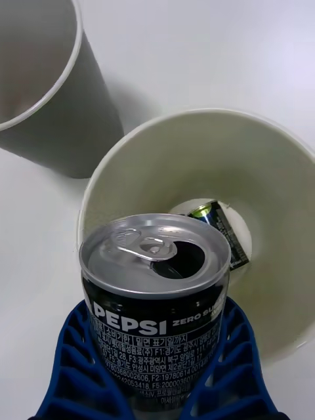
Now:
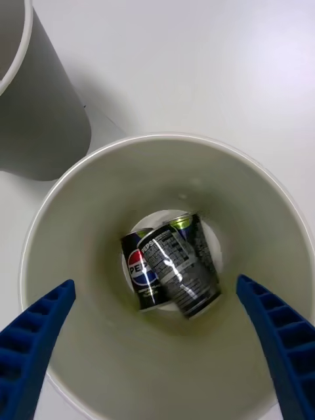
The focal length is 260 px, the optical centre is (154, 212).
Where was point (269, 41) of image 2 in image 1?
[290, 40]
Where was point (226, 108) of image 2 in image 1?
[251, 104]
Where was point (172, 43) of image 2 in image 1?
[197, 50]
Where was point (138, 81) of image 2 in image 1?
[167, 86]
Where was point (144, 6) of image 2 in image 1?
[171, 21]
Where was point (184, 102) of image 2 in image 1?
[211, 100]
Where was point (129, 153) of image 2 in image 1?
[169, 128]
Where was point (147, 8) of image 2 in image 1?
[173, 22]
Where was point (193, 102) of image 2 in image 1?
[220, 100]
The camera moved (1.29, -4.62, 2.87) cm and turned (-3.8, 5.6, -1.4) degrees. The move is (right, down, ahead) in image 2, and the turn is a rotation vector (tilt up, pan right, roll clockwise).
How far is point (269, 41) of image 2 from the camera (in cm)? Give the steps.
In image 1: (290, 40)
Lens distortion: small
With the camera's turn undone = (290, 40) rotated by (3.8, -5.6, 1.4) degrees = (269, 26)
Parallax in y = 26 − 41 = -15 px
Pixels from centre = 26 − 212 = -186 px
Depth = (focal length × move down − pixels from centre × move ahead) / parallax = (260 × (-4.62) − (-186) × 2.87) / (-15) = (-1201.2 − (-533.82)) / (-15) = -667.38 / (-15) = 44.5 cm
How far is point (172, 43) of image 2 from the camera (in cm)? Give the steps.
In image 1: (197, 50)
Lens distortion: small
With the camera's turn undone = (197, 50) rotated by (3.8, -5.6, 1.4) degrees = (177, 28)
Parallax in y = 28 − 43 = -15 px
Pixels from centre = 28 − 212 = -184 px
Depth = (focal length × move down − pixels from centre × move ahead) / parallax = (260 × (-4.62) − (-184) × 2.87) / (-15) = (-1201.2 − (-528.08)) / (-15) = -673.12 / (-15) = 44.9 cm
